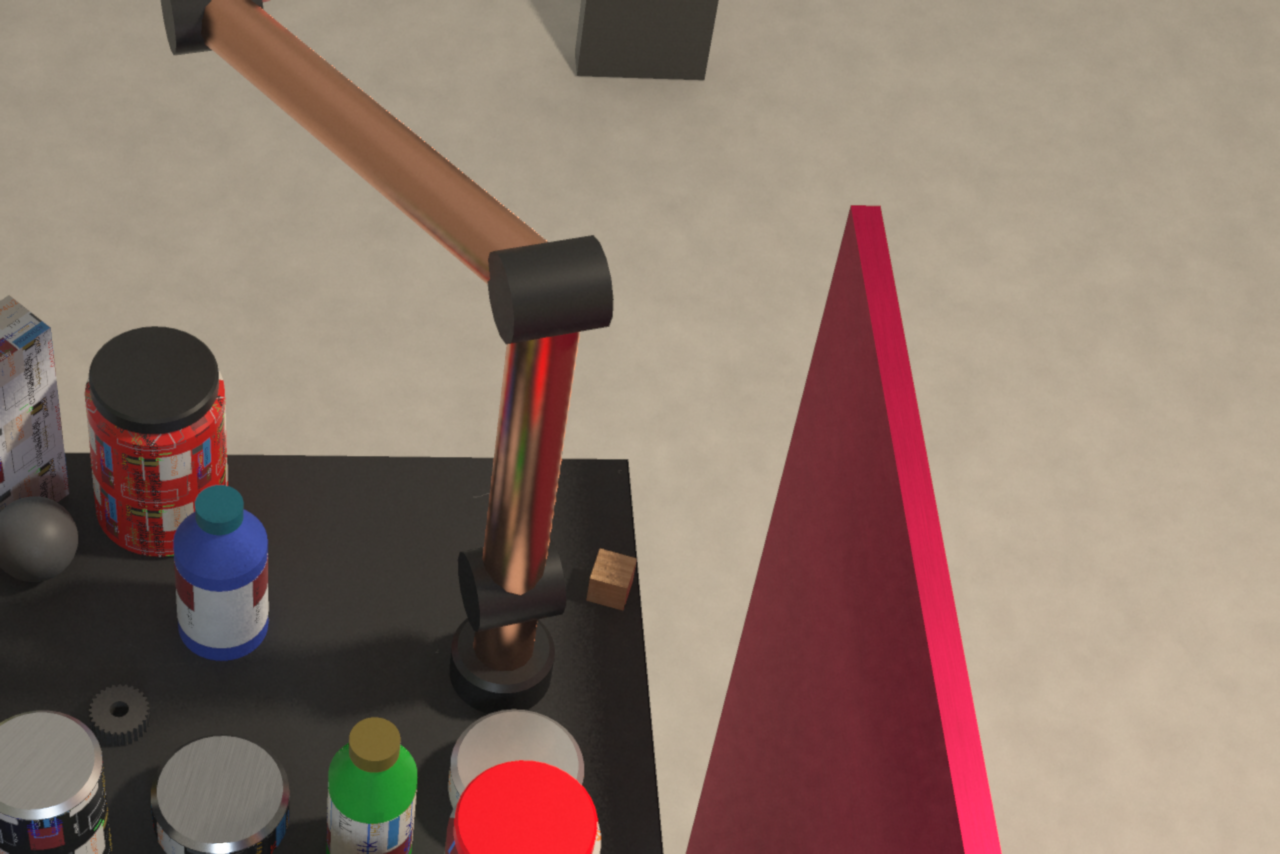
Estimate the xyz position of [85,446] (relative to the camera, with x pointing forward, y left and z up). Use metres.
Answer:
(2.616, 0.594, -0.021)

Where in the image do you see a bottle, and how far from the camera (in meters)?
[221, 576], 1.543 meters

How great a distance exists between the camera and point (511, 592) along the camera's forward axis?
1523mm

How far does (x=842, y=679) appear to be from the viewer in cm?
159.2

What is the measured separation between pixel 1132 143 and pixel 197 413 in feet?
5.99

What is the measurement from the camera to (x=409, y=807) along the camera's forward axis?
4.831 feet

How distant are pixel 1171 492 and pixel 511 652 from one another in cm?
135.6

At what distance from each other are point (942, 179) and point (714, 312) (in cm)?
38.3

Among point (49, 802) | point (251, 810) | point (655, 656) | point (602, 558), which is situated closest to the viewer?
point (49, 802)

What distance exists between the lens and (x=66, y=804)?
4.633 feet

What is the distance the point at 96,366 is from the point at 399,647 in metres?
0.27

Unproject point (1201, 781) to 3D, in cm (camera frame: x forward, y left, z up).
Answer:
(250.6, -57.6, -36.4)

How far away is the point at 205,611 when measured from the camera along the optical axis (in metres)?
1.57

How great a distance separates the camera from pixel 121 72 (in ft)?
9.78

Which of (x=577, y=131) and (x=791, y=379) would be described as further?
(x=577, y=131)

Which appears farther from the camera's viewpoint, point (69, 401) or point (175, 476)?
point (69, 401)

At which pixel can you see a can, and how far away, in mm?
[220, 798], 1509 mm

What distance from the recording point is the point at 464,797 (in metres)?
1.40

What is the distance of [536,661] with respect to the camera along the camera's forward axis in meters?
1.60
